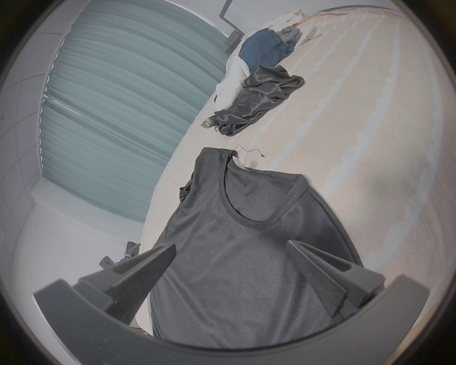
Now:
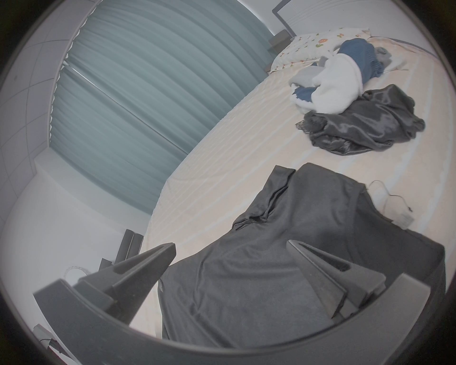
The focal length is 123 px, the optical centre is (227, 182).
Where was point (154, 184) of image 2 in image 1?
[145, 194]
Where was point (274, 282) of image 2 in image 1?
[190, 223]
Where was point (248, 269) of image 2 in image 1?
[183, 221]
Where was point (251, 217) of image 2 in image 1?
[186, 190]
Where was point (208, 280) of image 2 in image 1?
[169, 239]
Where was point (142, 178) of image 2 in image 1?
[133, 190]
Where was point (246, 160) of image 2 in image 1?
[193, 155]
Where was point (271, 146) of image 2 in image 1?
[206, 141]
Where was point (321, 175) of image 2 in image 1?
[214, 153]
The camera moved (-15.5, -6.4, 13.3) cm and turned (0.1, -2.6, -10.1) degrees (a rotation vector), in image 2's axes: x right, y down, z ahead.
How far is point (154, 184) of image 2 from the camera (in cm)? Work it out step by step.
Same point in image 1: (145, 194)
Lens distortion: too large to triangulate
Depth ≈ 176.1 cm
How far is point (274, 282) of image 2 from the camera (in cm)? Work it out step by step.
Same point in image 1: (190, 223)
Lens distortion: too large to triangulate
Depth ≈ 14.0 cm
